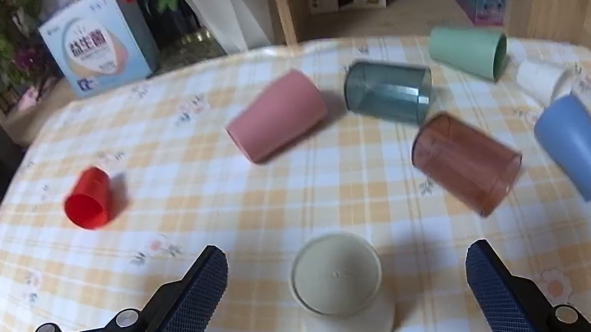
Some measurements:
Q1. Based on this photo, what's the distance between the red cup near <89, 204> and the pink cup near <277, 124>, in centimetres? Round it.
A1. 30

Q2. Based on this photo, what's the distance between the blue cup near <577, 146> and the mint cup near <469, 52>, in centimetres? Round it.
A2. 20

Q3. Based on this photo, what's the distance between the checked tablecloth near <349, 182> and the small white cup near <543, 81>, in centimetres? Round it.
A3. 28

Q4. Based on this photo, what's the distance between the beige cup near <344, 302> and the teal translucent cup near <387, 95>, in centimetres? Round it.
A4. 25

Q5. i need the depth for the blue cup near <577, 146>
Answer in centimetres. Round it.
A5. 28

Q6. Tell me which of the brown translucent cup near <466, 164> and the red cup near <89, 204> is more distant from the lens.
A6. red cup

